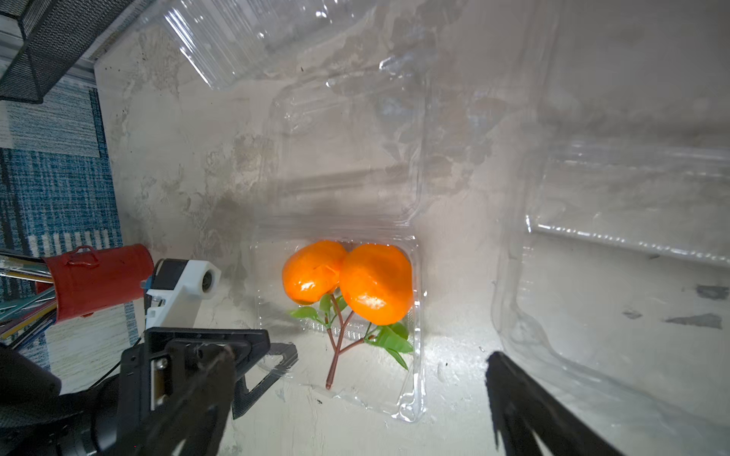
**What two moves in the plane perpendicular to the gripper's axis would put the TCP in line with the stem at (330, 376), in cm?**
Left by 3.6 cm, down by 18.5 cm

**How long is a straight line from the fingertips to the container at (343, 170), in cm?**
Around 19.5 cm

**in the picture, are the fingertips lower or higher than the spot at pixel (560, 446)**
Higher

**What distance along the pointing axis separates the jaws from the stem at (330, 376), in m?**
Around 0.127 m

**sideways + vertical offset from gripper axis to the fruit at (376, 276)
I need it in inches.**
Right by 0.4 in, down by 1.2 in

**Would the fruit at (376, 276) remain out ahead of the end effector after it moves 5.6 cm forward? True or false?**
True

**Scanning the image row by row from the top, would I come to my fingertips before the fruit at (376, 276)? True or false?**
False

